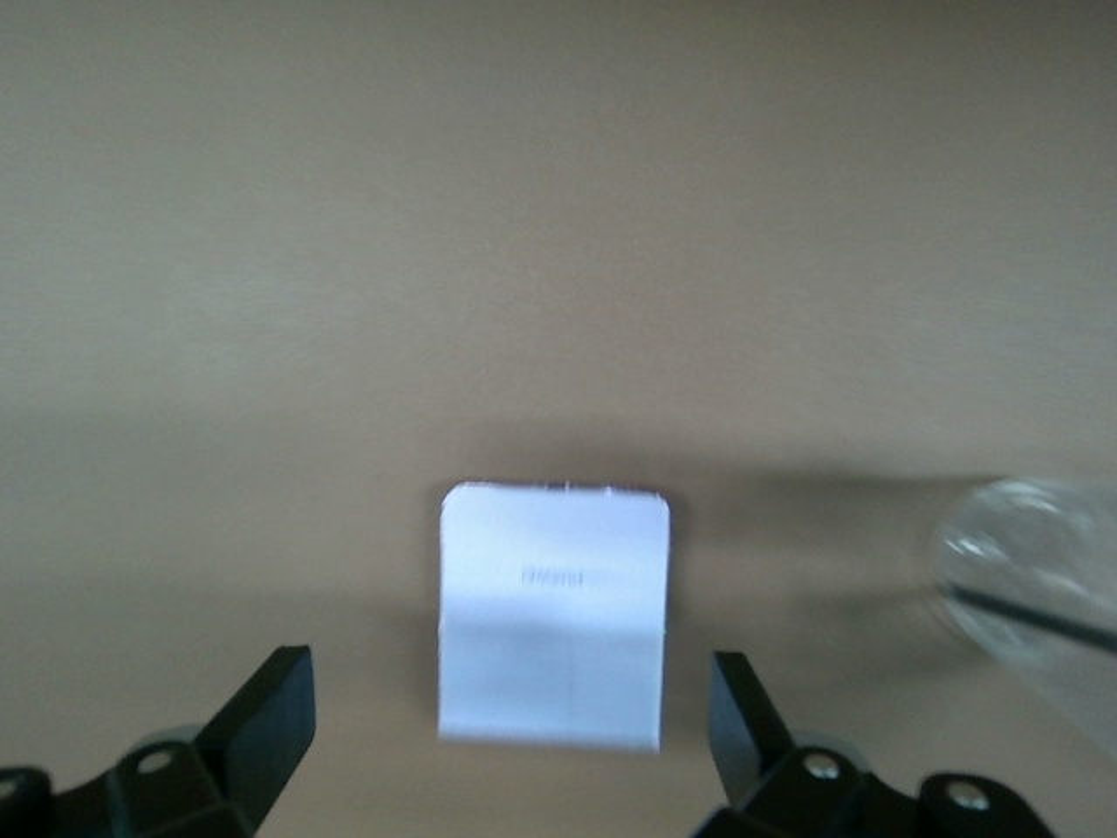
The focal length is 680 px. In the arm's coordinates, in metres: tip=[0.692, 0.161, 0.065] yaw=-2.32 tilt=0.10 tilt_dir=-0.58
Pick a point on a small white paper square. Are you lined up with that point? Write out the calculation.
Small white paper square: pixel (552, 620)
Where the gripper would land: (530, 604)
Gap right in the image ≈ 0.006 m
Gap up in the image ≈ -0.005 m
Image right, in the arm's axes = (cos(yaw), sin(yaw)) = (cos(-2.32), sin(-2.32)) = (-0.681, -0.732)
Image up, in the arm's axes = (-sin(yaw), cos(yaw)) = (0.732, -0.681)
Move = gap right * image right + gap up * image up = 0.006 * (-0.681, -0.732) + (-0.005) * (0.732, -0.681) = (-0.008, -0.001) m
New position = tip + move = (0.692, 0.161) + (-0.008, -0.001) = (0.684, 0.160) m
Length of the move = sqrt((-0.008)^2 + (-0.001)^2) = 0.008 m
Lined up (within 0.02 m)? 0.008 < 0.02, so yes
